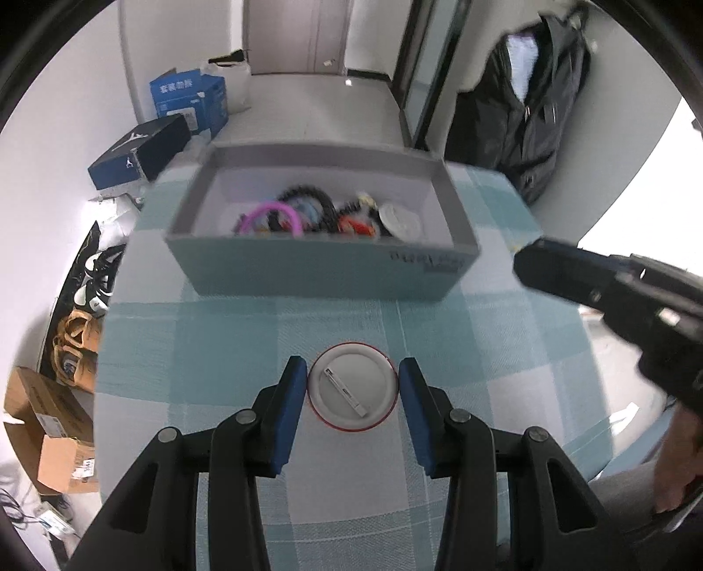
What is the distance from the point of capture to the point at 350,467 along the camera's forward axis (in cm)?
13.6

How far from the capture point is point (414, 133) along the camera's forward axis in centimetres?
99.8

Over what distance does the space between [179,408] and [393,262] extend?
6.19 inches

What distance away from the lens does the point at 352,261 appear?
5.76 inches

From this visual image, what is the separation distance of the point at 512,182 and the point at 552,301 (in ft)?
0.891

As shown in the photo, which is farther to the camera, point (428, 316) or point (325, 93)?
point (325, 93)

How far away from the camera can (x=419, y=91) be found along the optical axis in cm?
92.1

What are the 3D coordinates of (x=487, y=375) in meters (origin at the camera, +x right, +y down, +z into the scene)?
(0.098, 0.055, 0.173)

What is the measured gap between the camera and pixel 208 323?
16.2cm

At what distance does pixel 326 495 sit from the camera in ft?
0.411

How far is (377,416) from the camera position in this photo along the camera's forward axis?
0.111 meters

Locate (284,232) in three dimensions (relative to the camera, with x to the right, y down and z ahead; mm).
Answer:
(-49, -49, 190)

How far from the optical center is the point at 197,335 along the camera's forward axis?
15.7 centimetres

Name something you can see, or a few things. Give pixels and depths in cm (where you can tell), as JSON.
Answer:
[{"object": "checked tablecloth", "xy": [246, 334], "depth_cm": 16.4}, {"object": "pink bracelet", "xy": [273, 215]}, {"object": "grey box", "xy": [308, 272], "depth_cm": 15.4}]

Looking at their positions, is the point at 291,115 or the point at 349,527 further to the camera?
the point at 291,115

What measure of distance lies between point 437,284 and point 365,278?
0.163 ft

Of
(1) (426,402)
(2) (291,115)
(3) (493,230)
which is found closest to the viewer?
(1) (426,402)

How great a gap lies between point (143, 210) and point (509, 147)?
21.15 inches
